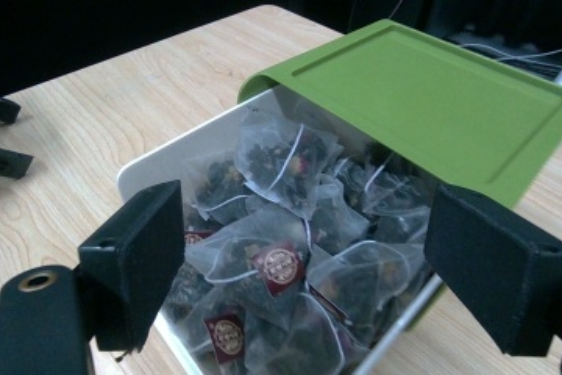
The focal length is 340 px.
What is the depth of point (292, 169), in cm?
15.8
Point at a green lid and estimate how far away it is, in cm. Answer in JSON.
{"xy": [475, 119], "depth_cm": 17.4}
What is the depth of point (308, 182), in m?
0.163
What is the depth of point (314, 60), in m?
0.203
